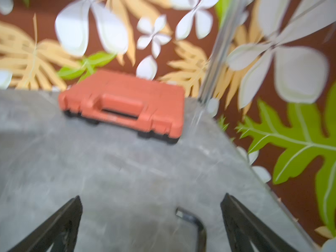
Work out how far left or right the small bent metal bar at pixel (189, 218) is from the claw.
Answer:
It's 55 mm right.
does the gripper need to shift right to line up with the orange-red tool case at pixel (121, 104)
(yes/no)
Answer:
no
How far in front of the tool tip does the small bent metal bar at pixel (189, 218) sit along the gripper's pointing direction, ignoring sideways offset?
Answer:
Around 56 mm to go.
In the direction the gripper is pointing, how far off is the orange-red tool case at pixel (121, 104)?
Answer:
Looks like 227 mm.
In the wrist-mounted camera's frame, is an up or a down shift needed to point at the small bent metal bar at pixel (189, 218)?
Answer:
In the picture, down.
